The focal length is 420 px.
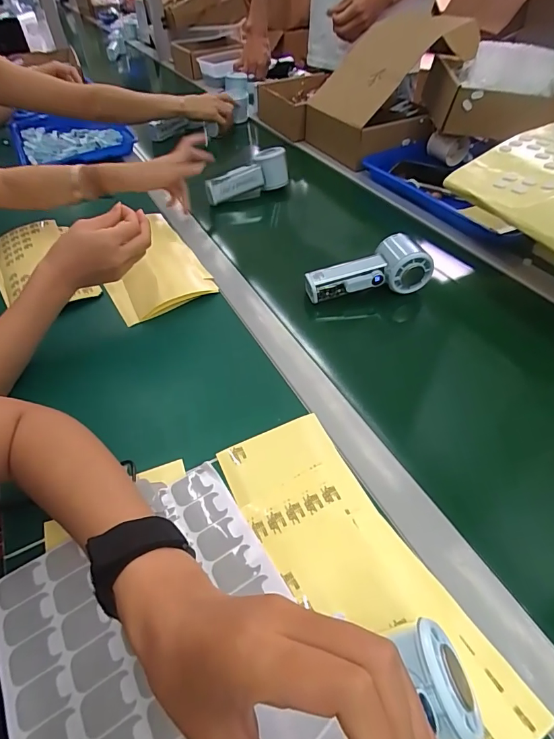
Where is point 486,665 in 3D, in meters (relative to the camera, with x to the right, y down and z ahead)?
(0.137, 0.196, 0.289)

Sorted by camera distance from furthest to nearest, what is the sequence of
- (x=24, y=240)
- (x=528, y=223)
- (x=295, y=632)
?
(x=24, y=240)
(x=528, y=223)
(x=295, y=632)

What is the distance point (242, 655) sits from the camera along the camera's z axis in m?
0.161

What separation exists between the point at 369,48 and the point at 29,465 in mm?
895

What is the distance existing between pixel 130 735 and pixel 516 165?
0.697m

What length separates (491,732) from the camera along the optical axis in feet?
0.857

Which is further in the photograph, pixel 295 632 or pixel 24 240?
pixel 24 240

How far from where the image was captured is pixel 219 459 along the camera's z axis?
1.280 feet

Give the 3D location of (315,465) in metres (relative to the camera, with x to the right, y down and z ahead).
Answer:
(0.033, 0.086, 0.379)

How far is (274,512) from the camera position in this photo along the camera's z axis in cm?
35.1

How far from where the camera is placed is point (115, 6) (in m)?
1.878

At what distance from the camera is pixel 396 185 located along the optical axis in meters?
0.712

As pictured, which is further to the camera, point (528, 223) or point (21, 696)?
point (528, 223)

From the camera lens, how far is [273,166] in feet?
2.361

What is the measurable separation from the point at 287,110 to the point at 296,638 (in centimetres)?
93.7

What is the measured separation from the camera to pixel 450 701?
8.72 inches

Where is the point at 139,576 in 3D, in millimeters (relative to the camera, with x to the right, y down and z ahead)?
(-76, 114, 225)

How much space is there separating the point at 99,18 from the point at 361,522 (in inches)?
93.92

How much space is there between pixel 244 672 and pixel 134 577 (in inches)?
3.74

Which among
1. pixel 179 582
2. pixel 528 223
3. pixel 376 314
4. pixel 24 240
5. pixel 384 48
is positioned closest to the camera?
pixel 179 582

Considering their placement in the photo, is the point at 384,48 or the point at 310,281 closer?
the point at 310,281

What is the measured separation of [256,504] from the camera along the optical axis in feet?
1.174

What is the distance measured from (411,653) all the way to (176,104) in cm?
96.8
